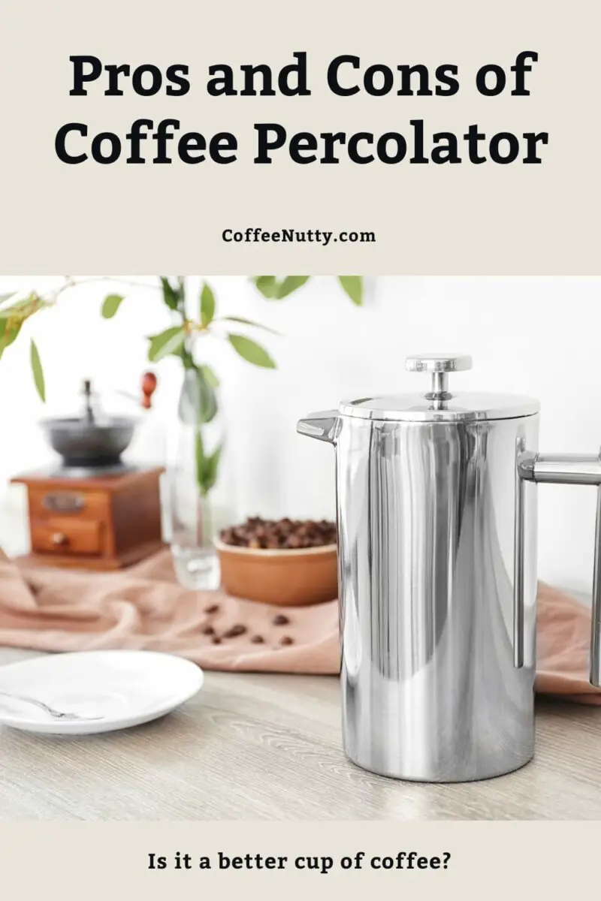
<question>The glass vase near (195, 483): how wide, in metres?</question>
<answer>0.05 m</answer>
<question>Distance between the manual coffee grinder near (93, 492) and the glass vase near (195, 483) please
Report lengths in metres.</question>
<answer>0.11 m</answer>
<question>What's the overall length of the glass vase near (195, 483), in metres?</question>
<answer>0.21 m</answer>
<question>How wide does the manual coffee grinder near (93, 492) measure, in metres?</question>
<answer>0.15 m</answer>
<question>How wide is the wooden bowl of coffee beans near (279, 561), so I know how far to open the claw, in metres?</question>
<answer>0.10 m</answer>
<question>For this image, determine the depth of the grinder drawer near (66, 536). Report lengths in metres.</question>
<answer>1.57 m</answer>
